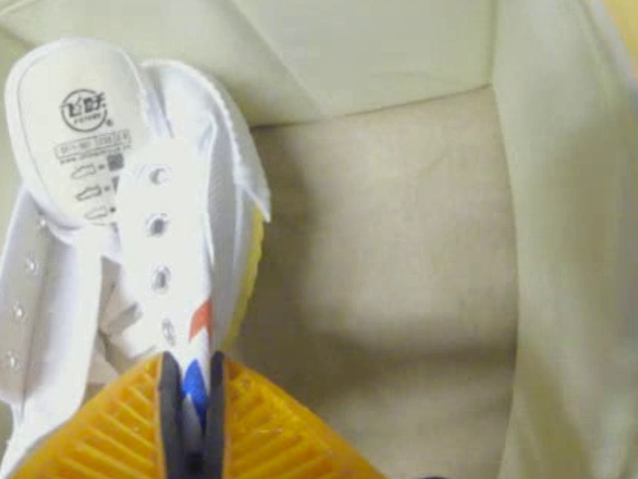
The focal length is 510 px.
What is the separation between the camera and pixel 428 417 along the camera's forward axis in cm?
23.7

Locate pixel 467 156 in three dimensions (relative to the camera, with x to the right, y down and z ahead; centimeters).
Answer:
(7.4, -4.3, 23.8)

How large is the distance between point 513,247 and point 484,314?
0.037m

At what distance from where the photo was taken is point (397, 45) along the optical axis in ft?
0.616

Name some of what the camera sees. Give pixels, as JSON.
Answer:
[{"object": "white canvas shoe", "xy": [122, 212]}, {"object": "open storage box", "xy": [570, 212]}]

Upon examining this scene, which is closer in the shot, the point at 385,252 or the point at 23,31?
the point at 23,31

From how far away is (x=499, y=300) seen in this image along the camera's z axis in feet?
0.755

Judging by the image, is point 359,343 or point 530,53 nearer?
point 530,53

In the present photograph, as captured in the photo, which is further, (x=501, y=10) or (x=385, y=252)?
(x=385, y=252)

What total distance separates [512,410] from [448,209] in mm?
119

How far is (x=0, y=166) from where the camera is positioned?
0.154 metres

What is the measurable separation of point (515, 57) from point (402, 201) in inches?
4.20

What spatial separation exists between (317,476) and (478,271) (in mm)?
166

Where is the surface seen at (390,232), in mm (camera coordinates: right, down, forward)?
(35, -3, 249)

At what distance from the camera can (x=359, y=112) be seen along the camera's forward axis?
0.254 meters

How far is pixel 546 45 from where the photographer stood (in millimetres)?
115

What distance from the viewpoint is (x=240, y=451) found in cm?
9.7

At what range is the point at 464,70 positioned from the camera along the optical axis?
213 millimetres
